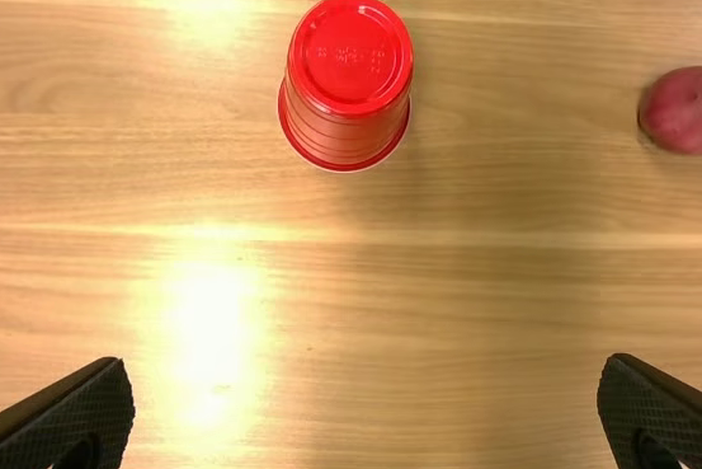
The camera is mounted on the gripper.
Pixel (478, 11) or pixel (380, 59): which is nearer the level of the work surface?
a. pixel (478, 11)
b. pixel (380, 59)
a. pixel (478, 11)
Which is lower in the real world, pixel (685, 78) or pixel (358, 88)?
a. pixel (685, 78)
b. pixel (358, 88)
a. pixel (685, 78)
